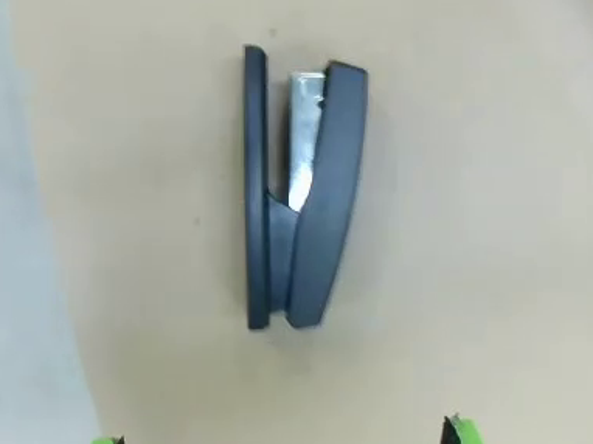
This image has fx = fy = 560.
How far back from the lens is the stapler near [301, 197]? around 9.2 in
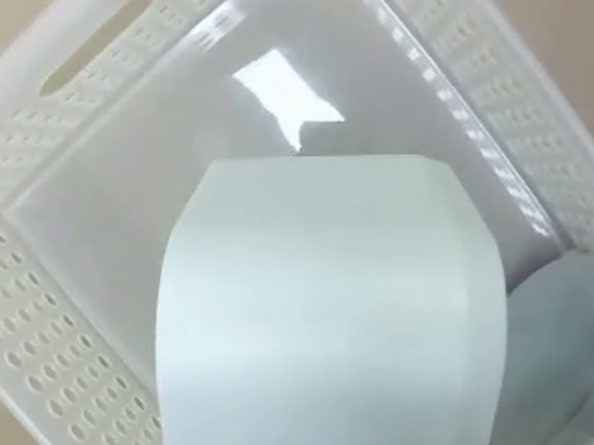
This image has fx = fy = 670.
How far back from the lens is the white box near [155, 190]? around 11.0 in
